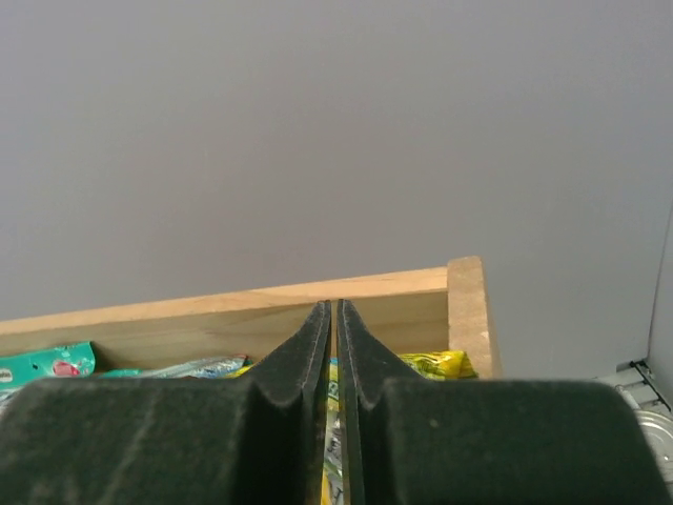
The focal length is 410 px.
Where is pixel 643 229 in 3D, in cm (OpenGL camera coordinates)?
(33.4, 3.0, -44.5)

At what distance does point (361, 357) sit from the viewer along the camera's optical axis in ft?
0.303

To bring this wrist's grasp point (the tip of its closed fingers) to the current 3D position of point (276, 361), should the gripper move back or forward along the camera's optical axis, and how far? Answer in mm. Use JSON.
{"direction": "back", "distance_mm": 59}

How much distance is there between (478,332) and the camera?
6.13 inches

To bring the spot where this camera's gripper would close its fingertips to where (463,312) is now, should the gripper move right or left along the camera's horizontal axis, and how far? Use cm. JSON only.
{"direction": "right", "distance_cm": 5.2}

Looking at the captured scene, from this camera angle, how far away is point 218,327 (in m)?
0.232

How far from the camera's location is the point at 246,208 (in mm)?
399

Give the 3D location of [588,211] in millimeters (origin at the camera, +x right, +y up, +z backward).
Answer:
(262, 47, -426)

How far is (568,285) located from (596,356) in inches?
6.60

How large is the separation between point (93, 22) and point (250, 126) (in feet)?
0.434

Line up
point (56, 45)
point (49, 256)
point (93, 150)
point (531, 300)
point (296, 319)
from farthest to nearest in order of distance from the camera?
point (531, 300)
point (49, 256)
point (93, 150)
point (56, 45)
point (296, 319)

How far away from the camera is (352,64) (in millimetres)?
329

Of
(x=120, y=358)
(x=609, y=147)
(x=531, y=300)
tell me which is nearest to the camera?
(x=120, y=358)

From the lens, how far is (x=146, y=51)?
31.2 centimetres

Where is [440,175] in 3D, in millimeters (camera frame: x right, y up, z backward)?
(98, 78, -391)

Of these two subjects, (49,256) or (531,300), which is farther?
(531,300)

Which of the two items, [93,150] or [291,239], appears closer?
[93,150]

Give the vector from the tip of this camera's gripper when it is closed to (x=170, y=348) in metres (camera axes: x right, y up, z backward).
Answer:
(-0.102, -0.038, -0.106)

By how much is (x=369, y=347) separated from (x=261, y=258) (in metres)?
0.346

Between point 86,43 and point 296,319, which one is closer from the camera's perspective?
point 296,319

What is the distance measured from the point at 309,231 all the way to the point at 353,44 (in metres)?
0.176

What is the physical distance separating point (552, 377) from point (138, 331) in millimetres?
575

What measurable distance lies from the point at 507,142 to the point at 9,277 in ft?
1.679

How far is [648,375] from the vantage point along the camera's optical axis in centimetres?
58.3

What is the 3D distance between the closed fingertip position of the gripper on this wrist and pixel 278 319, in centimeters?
7.5

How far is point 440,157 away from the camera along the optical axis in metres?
0.380

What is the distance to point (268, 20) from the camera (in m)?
0.306
